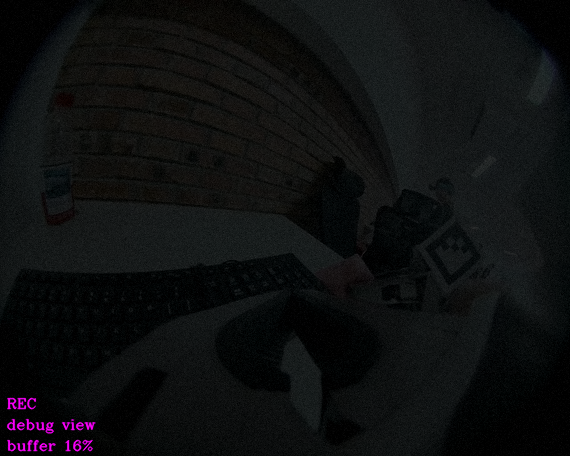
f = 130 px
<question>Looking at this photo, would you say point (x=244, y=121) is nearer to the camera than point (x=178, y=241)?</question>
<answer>no</answer>
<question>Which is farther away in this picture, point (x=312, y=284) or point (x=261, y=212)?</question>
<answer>point (x=261, y=212)</answer>
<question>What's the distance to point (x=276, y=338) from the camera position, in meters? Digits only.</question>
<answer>0.076</answer>
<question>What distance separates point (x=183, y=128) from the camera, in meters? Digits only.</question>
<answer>0.254</answer>
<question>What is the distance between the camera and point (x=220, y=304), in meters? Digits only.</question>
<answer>0.118</answer>
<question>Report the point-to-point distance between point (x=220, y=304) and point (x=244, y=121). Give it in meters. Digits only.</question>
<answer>0.467</answer>
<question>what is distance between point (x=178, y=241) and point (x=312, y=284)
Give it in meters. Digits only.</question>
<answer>0.251</answer>
